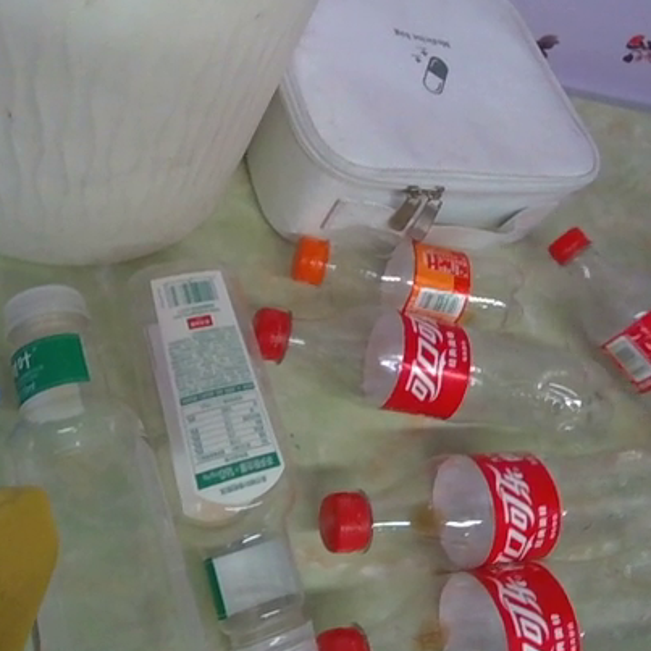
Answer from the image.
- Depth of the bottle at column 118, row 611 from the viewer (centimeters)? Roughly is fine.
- 30 cm
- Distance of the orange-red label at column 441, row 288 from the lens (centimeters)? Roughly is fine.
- 41 cm
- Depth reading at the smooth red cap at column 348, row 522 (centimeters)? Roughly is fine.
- 32 cm
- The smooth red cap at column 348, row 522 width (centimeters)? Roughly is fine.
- 3 cm
